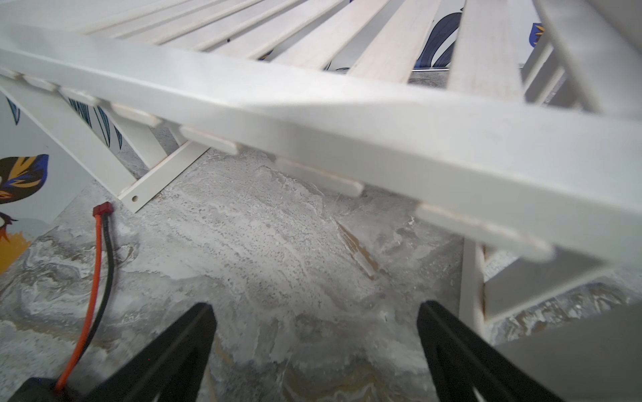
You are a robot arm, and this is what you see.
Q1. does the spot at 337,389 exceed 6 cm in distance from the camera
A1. Yes.

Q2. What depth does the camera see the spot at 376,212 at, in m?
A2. It's roughly 0.195 m from the lens.

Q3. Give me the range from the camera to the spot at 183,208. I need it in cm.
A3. I'd estimate 20.9 cm.

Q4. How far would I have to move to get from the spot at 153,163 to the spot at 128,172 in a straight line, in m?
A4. My estimate is 0.021 m.

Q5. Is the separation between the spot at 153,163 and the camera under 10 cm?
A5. No.

